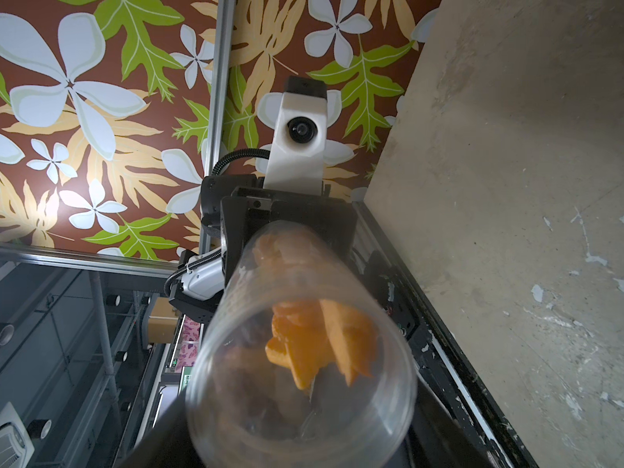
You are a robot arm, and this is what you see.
**Question:** Distance of the spot at (x=424, y=91) from the lens (millimeters)?
**Answer:** Around 537 millimeters.

**Question:** The spot at (x=349, y=57) or the spot at (x=598, y=268): which one is farther away from the camera?
**Answer:** I think the spot at (x=349, y=57).

**Question:** Which lies at the greater depth: the spot at (x=450, y=184) or the spot at (x=102, y=165)?
**Answer:** I'd go with the spot at (x=102, y=165).

**Question:** What is the depth value of the spot at (x=106, y=207) (millimeters)?
**Answer:** It's roughly 648 millimeters from the lens.

**Question:** Depth reading at the spot at (x=543, y=273) (millimeters)?
**Answer:** Somewhere near 299 millimeters.

**Question:** what's the real distance the spot at (x=106, y=207) to the spot at (x=543, y=273)
In millimeters, please.
**Answer:** Looks like 861 millimeters.

